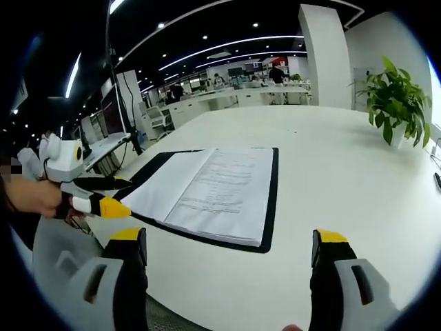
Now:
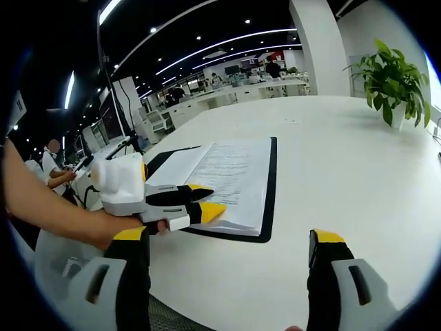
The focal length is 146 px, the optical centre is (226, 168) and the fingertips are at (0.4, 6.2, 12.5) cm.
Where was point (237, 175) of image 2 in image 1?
[239, 184]
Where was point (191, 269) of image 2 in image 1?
[192, 275]
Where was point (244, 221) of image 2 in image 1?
[245, 232]
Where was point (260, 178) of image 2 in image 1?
[262, 189]
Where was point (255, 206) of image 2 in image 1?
[257, 217]
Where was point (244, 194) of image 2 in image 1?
[246, 205]
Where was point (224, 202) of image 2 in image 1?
[226, 211]
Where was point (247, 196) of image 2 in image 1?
[249, 207]
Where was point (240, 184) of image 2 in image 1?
[242, 194]
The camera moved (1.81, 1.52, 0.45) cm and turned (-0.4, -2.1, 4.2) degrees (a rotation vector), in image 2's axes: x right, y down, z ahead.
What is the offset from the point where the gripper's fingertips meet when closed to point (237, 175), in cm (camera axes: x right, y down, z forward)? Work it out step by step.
In image 1: (239, 184)
Lens distortion: small
Without the rotation = (239, 184) rotated by (0.4, 2.1, -4.2) degrees = (246, 182)
Parallax in x = 246 - 237 = 9 px, too small to triangulate
Estimated depth ~ 29.9 cm
Right of the camera = (x - centre x) * depth / focal length = (237 - 226) * 29.9 / 146 = 2.3 cm
Down from the camera = (y - centre y) * depth / focal length = (175 - 168) * 29.9 / 146 = 1.4 cm
From the fingertips = (right, down, depth) - fingertips = (2.3, 1.4, 29.9) - (0.4, 6.2, 12.5) = (1.9, -4.8, 17.4) cm
Between the fingers? no
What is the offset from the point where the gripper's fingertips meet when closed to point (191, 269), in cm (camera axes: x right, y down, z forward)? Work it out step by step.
In image 1: (192, 275)
Lens distortion: too large to triangulate
Estimated depth ~ 16.4 cm
Right of the camera ~ -4.8 cm
Down from the camera ~ 14.2 cm
From the fingertips = (right, down, depth) - fingertips = (-4.8, 14.2, 16.4) - (0.4, 6.2, 12.5) = (-5.2, 8.0, 3.9) cm
Between the fingers? no
